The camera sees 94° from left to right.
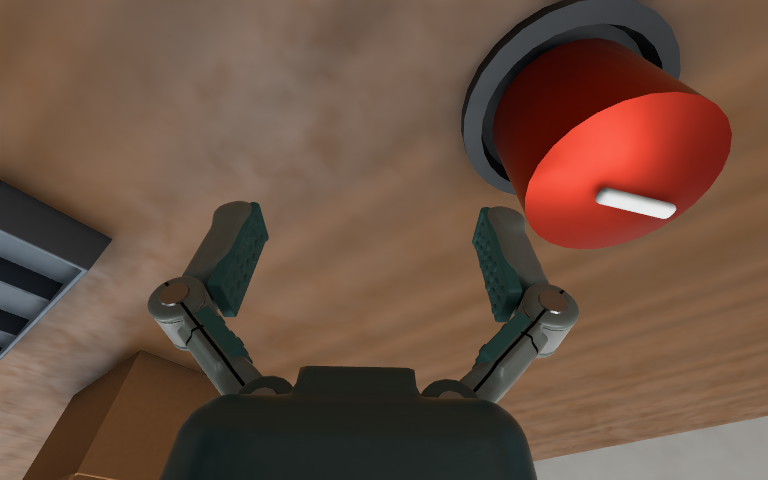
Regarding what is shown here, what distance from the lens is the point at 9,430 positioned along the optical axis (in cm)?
48.5

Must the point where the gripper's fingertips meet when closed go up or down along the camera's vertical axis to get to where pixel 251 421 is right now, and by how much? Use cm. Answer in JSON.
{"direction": "down", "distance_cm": 3.4}

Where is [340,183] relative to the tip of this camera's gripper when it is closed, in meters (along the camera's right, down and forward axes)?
(-0.021, -0.026, 0.086)

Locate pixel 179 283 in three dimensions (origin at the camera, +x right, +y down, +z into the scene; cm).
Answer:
(-5.0, 1.1, 8.8)

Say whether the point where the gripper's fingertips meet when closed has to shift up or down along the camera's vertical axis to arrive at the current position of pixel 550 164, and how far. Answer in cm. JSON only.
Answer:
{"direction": "up", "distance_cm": 1.9}

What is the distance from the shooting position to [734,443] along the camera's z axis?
220.9cm

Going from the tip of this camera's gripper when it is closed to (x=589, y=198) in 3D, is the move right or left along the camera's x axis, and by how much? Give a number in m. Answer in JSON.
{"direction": "right", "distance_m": 0.077}

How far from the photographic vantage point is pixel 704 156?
0.119 meters

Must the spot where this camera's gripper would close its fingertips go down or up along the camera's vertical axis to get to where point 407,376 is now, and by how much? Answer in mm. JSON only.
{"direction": "down", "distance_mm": 31}

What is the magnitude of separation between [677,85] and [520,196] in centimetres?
5.8

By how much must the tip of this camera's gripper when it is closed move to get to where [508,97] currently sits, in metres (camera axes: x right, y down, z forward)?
(0.059, -0.056, 0.038)

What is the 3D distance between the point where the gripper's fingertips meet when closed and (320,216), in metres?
0.110

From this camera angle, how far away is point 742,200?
0.712 ft

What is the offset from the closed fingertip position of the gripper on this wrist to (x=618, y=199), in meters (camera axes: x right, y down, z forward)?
(0.083, -0.007, 0.000)

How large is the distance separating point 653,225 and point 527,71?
0.081m

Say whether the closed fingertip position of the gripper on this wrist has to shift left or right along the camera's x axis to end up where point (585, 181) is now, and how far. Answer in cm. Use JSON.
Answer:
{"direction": "right", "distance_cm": 7.4}

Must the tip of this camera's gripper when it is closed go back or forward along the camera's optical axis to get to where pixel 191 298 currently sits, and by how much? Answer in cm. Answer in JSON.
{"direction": "back", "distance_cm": 3.4}

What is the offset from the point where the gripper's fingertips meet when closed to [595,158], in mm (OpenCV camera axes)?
(74, -20, -2)

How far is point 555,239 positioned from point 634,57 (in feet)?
0.237

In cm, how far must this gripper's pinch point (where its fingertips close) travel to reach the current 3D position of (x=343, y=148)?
8.4
